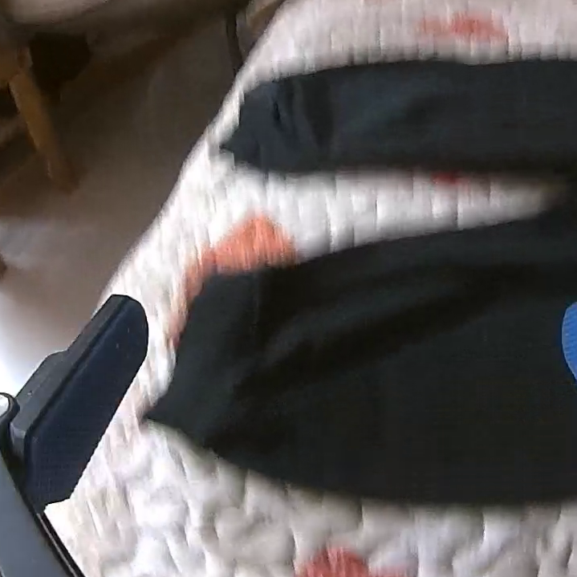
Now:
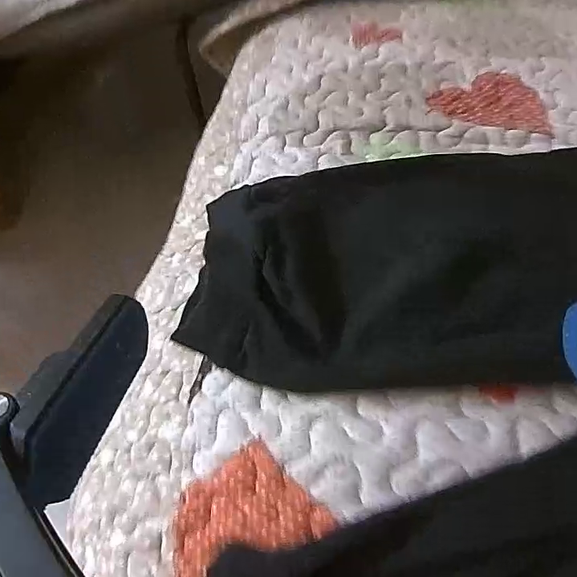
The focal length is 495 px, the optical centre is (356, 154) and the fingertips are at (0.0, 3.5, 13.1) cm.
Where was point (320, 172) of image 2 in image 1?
[325, 64]
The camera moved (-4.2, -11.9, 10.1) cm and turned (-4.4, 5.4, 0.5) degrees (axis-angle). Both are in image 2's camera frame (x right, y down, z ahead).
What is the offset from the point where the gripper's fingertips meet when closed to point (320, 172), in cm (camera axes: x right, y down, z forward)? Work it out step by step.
Match in image 1: (325, 64)
Lens distortion: small
With the camera's turn undone = (325, 64) rotated by (4.4, -5.4, -0.5) degrees = (276, 23)
Parallax in y = 23 - 172 = -149 px
Pixels from centre = 23 - 154 = -131 px
Depth = (focal length × move down - pixels from centre × move ahead) / parallax = (495 × (-11.9) - (-131) × 10.1) / (-149) = (-5890.5 - (-1323.1)) / (-149) = -4567.4 / (-149) = 30.7 cm
Right of the camera = (x - centre x) × depth / focal length = (320 - 356) × 30.7 / 495 = -2.2 cm
Down from the camera = (y - centre y) × depth / focal length = (172 - 154) × 30.7 / 495 = 1.1 cm
From the fingertips = (right, down, depth) - fingertips = (-2.2, 1.1, 30.7) - (0.0, 3.5, 13.1) = (-2.2, -2.4, 17.6) cm
Between the fingers? no
